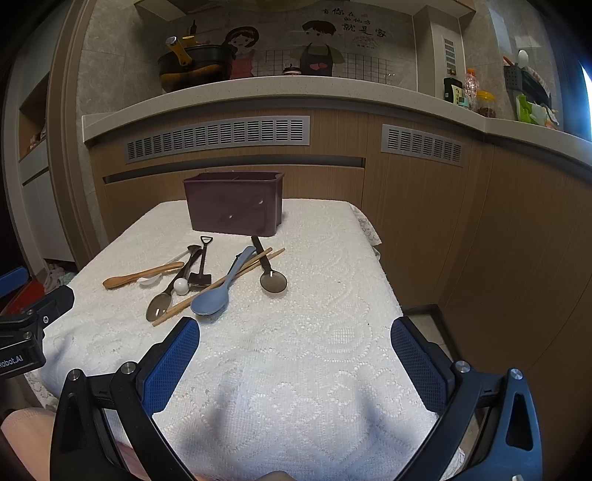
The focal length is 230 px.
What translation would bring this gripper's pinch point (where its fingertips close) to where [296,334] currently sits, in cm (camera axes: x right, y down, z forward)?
(0.1, 4.9, 9.5)

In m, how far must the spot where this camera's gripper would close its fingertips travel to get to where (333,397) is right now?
0.098

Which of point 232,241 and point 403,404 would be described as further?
point 232,241

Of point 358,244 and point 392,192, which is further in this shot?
point 392,192

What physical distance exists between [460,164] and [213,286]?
0.735 m

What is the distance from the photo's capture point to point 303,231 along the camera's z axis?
43.4 cm

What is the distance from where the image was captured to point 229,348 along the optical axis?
205 mm

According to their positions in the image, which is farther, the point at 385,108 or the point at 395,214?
the point at 395,214

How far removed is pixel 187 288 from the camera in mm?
271

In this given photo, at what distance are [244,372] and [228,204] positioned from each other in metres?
0.293

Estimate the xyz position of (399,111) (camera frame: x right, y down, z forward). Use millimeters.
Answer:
(281, -373, 480)

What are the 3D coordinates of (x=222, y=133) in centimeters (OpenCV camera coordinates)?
(-19.3, -31.4, 52.9)

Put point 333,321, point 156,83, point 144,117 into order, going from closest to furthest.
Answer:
point 333,321 < point 144,117 < point 156,83

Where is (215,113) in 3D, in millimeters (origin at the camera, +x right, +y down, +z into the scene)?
(-211, -366, 501)

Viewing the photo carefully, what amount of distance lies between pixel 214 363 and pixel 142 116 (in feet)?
2.224

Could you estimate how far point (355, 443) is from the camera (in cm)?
12.3

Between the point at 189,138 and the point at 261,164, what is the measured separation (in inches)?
8.90

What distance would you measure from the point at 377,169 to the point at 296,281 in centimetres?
43.5

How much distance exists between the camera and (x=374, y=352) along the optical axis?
201mm

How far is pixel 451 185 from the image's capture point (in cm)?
56.7

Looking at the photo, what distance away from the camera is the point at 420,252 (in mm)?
688

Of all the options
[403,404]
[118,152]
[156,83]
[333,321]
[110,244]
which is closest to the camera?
[403,404]

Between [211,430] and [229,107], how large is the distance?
64.1 cm

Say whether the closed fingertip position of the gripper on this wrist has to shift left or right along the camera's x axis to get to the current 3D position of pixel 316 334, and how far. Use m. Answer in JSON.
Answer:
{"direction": "right", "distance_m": 0.022}

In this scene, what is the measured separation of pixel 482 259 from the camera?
1.804 ft

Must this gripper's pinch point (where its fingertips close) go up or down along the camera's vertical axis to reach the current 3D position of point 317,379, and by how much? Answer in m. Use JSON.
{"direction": "down", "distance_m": 0.077}

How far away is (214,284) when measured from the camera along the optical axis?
0.922ft
